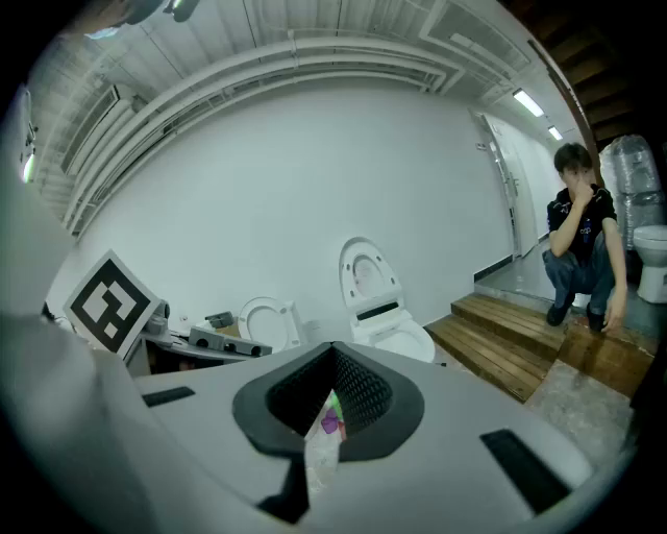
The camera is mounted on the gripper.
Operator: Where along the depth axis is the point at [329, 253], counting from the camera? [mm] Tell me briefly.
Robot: Seen from the camera, the point at [329, 253] lies at a depth of 1166 mm.
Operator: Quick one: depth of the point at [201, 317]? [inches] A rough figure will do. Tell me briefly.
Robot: Looking through the camera, the point at [201, 317] is about 43 in away.
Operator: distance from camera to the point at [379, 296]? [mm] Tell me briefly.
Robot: Relative to the camera, the point at [379, 296] sits at a depth of 991 mm.
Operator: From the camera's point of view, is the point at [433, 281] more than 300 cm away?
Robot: no
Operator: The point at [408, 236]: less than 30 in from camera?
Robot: no
